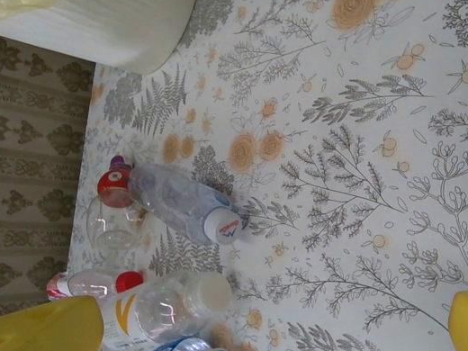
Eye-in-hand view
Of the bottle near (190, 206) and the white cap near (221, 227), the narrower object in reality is the white cap.
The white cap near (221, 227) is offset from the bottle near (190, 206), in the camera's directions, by 3.3 cm to the right, 1.7 cm down and 2.2 cm back.
